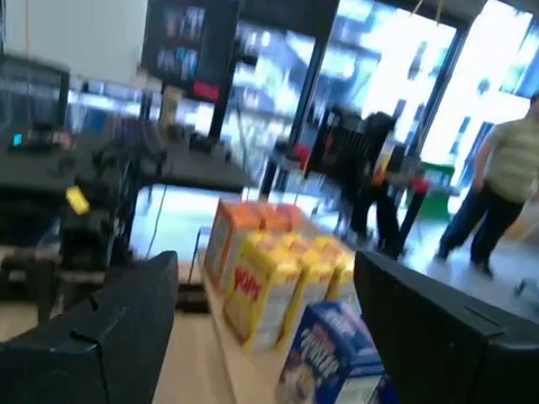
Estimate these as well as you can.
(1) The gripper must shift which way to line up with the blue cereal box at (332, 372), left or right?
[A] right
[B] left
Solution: [A] right
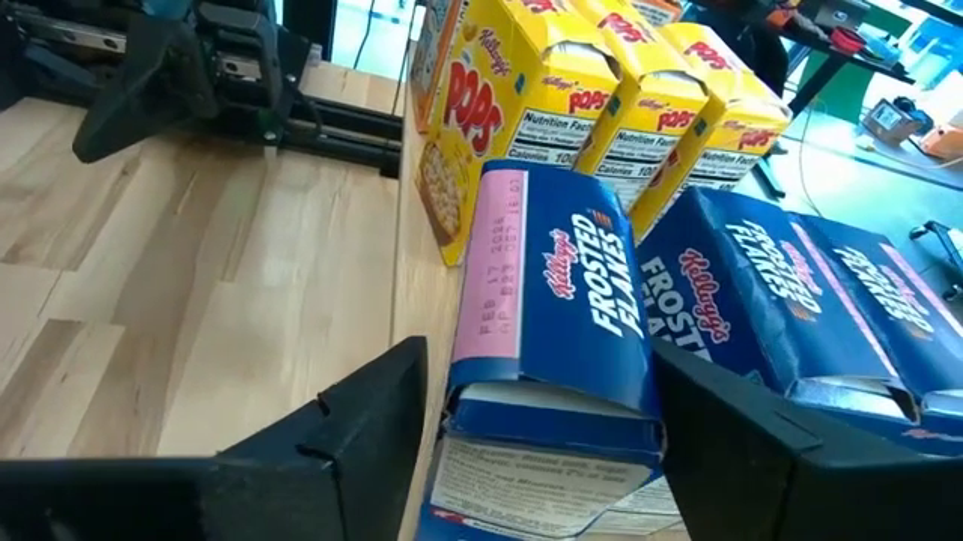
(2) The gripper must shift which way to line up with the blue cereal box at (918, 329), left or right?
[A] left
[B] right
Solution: [B] right
